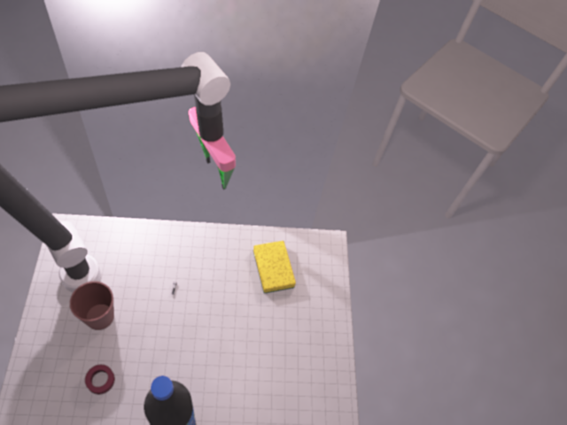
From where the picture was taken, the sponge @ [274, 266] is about one hundred sixteen centimetres away.
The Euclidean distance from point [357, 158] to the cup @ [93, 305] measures one hundred fifty-two centimetres.
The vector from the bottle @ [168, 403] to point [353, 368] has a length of forty-four centimetres.
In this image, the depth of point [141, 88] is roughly eighty centimetres.
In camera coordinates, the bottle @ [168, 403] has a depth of seventy-seven centimetres.
